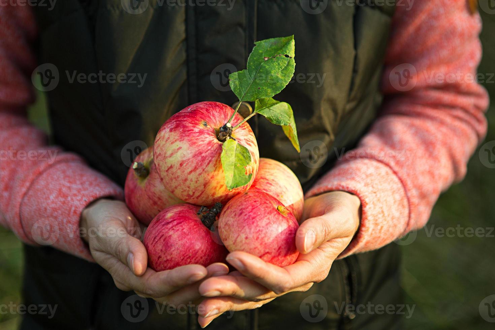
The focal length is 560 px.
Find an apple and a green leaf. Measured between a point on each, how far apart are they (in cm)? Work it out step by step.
Apple: pixel (200, 153), depth: about 40.0 cm
Green leaf: pixel (265, 69), depth: about 40.7 cm
Gap in the image plane: about 7.7 cm
Depth gap = 40.7 - 40.0 = 0.7 cm
Straight-line distance = sqrt(gap in the image plane^2 + depth gap^2) = sqrt(7.7^2 + 0.7^2) = 7.7 cm
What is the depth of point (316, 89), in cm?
47.8
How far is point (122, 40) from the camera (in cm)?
46.3
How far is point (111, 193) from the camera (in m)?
0.485
